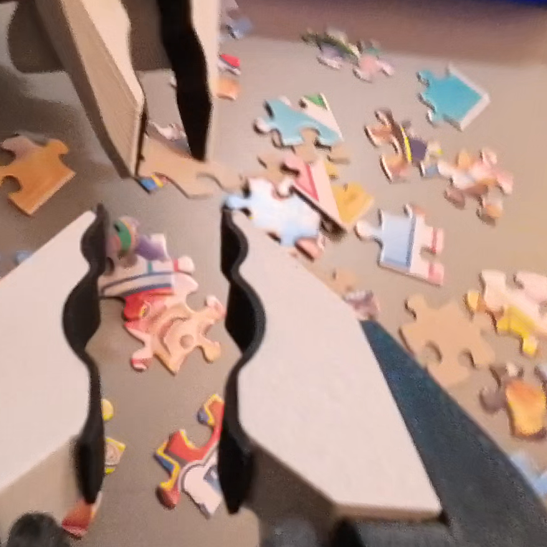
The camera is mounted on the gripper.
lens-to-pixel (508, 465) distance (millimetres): 77
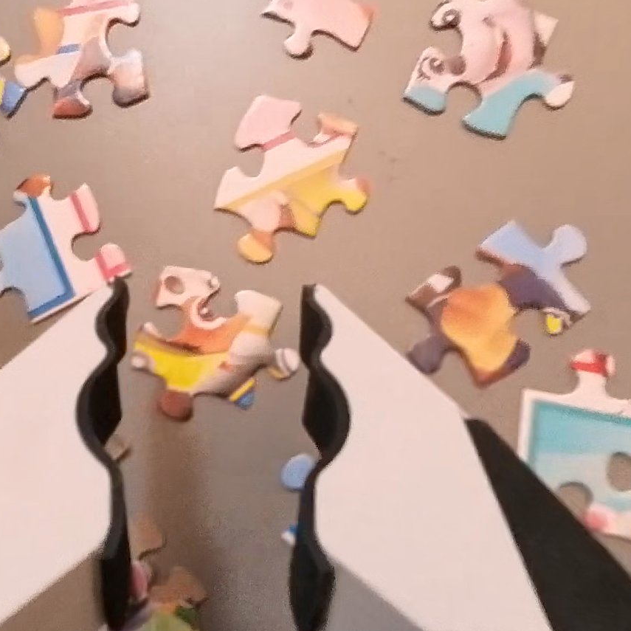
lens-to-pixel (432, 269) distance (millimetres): 187
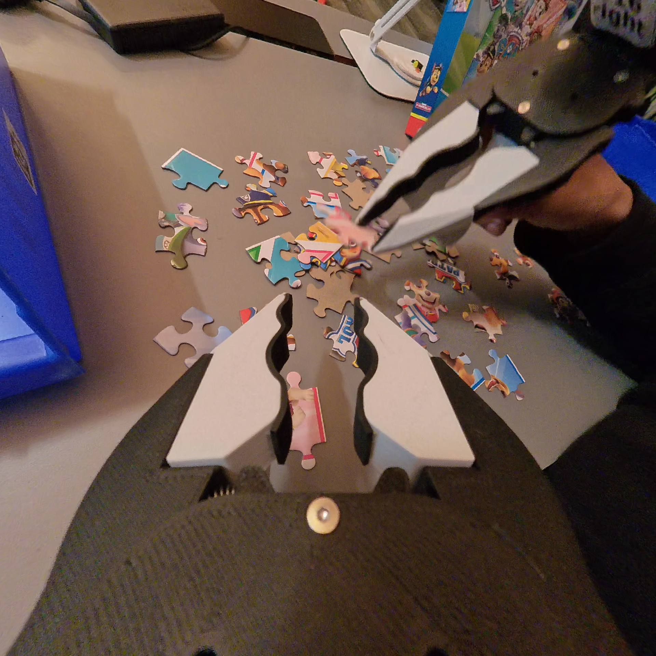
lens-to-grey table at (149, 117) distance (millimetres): 248
